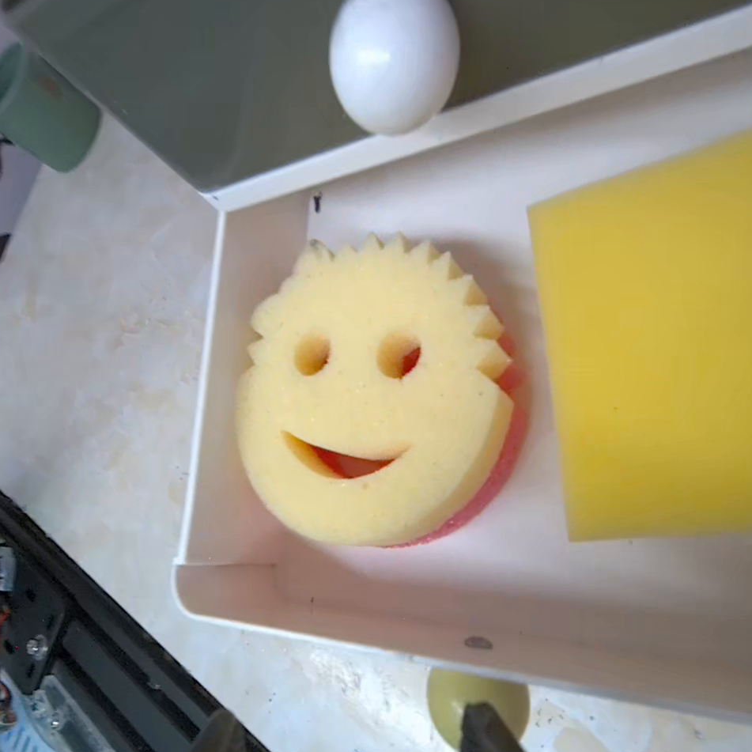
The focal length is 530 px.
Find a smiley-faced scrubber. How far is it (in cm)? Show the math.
Pixel: (379, 422)
Opposite edges: (380, 241), (380, 546)
Span in pixels = 546 - 241 = 305 px
Physical span ≈ 9.7 cm
Depth = focal length · physical span / span in pixels = 530 · 9.7 / 305 = 16.9 cm
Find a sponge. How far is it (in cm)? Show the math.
Pixel: (723, 419)
Opposite edges: (644, 168), (742, 529)
Span in pixels = √((742 - 644)² + (529 - 168)²) = 374 px
Physical span ≈ 9.7 cm
Depth = focal length · physical span / span in pixels = 530 · 9.7 / 374 = 13.7 cm
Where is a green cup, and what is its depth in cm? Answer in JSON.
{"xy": [32, 106], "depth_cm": 50.5}
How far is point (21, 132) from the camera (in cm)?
52.0
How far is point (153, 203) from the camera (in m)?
0.478
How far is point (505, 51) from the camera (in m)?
0.130
